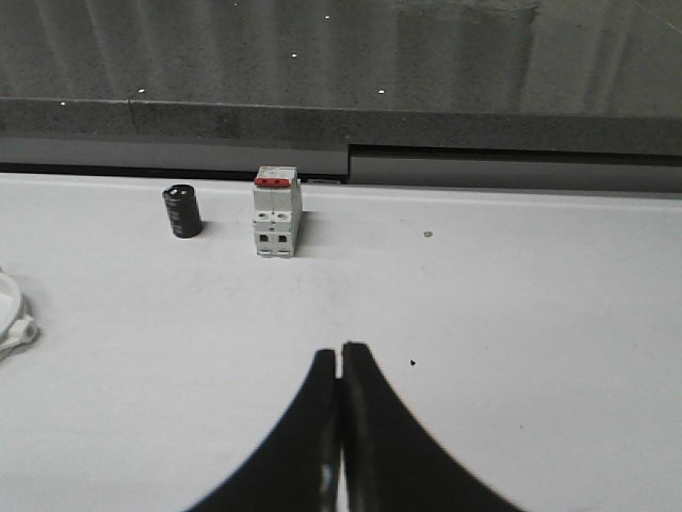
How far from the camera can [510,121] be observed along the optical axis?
526 millimetres

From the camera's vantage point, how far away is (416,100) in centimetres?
55.0

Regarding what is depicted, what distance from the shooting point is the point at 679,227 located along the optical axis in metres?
0.53

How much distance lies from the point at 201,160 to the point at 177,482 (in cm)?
37.4

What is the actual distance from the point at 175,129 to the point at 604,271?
1.459 ft

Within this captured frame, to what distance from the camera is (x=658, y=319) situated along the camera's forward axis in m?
0.43

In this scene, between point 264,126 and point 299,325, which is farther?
point 264,126

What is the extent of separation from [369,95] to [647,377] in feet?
1.20

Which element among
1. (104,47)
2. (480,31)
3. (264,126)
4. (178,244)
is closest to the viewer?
(178,244)

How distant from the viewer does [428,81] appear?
594 mm

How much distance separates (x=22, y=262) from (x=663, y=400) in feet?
1.77

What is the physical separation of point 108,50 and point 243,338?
462mm

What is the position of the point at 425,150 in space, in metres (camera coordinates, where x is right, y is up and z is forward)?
(0.101, 0.106, 0.600)

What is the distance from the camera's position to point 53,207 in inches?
22.12

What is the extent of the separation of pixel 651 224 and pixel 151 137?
537 mm

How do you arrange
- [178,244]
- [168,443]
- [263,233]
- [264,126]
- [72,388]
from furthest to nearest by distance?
[264,126] → [178,244] → [263,233] → [72,388] → [168,443]

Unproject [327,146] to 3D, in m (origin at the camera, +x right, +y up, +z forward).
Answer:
(-0.011, 0.108, 0.587)

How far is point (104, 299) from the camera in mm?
451

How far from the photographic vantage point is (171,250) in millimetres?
505

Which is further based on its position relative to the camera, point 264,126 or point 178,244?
point 264,126

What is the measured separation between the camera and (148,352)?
404 mm

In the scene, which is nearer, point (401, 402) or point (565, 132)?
point (401, 402)

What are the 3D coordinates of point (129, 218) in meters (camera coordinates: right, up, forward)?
(-0.215, 0.026, 0.546)
